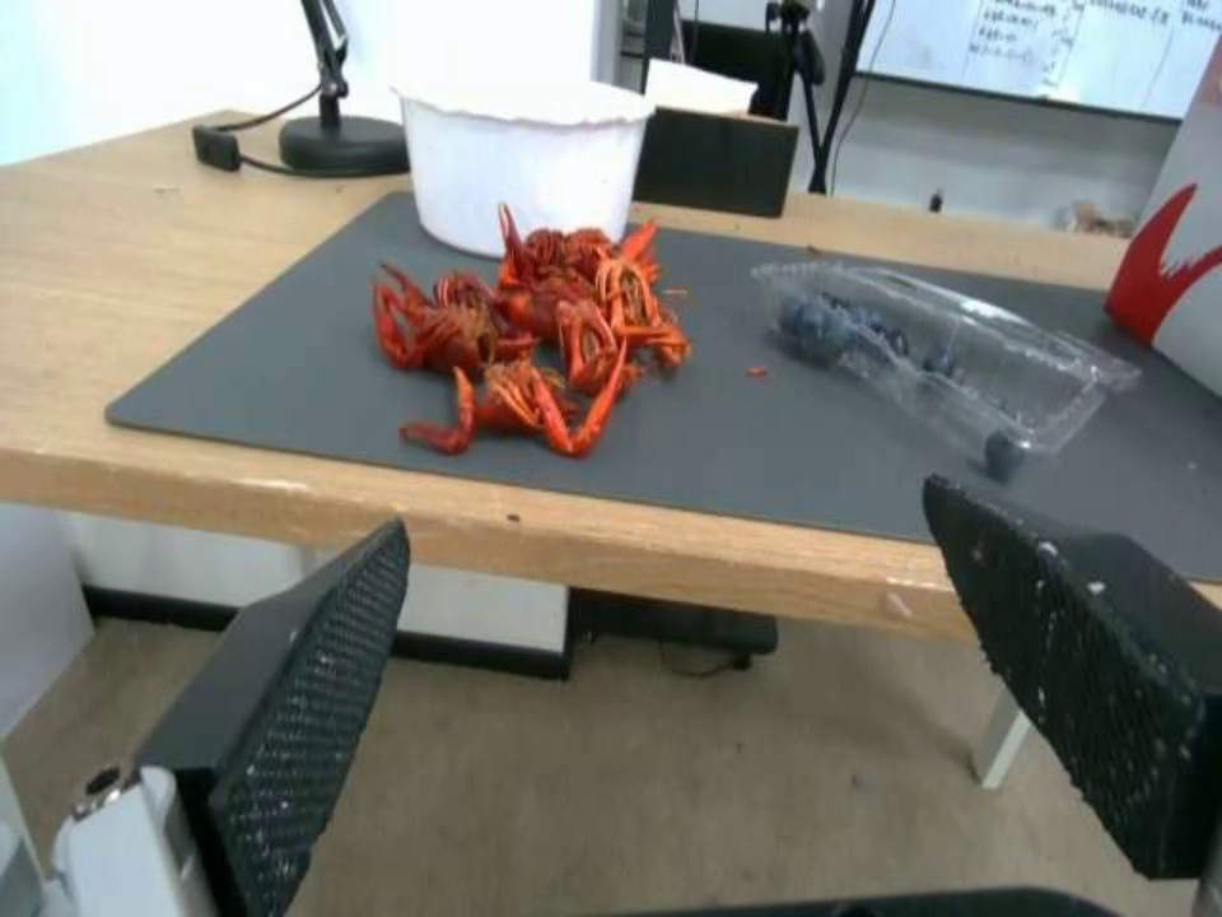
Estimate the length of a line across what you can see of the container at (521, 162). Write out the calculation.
Physical size ≈ 18.8 cm
Edge pixels: (412, 171), (640, 154)
Size in pixels = √((640 - 412)² + (171 - 154)²) = 229 px
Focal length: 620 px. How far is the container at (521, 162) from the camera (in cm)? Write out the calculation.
Distance = focal length · physical size / size in pixels = 620 · 18.8 / 229 = 50.9 cm
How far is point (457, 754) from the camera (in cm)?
109.8
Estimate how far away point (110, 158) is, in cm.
63.3
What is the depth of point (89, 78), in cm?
84.9
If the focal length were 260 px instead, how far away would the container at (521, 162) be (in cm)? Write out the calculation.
Distance = focal length · physical size / size in pixels = 260 · 18.8 / 229 = 21.3 cm
